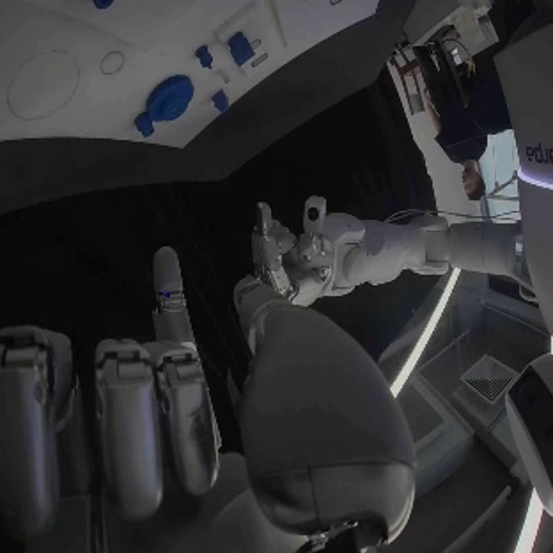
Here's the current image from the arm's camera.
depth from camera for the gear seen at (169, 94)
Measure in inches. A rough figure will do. 9 inches
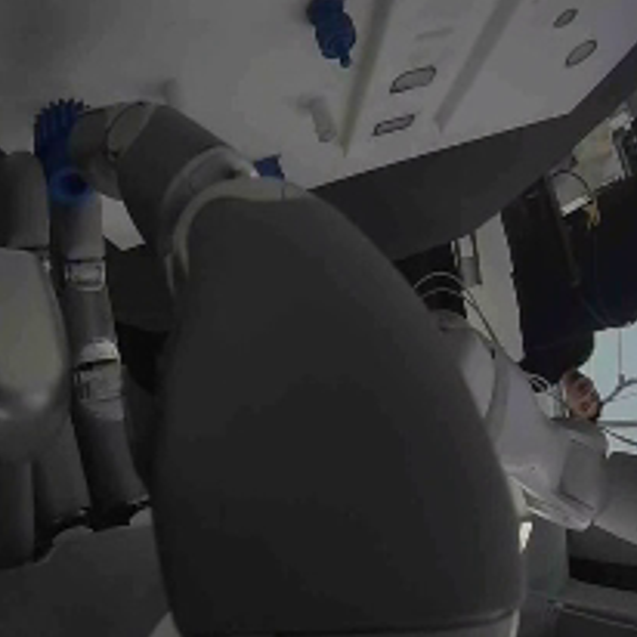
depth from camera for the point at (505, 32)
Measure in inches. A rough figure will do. 7 inches
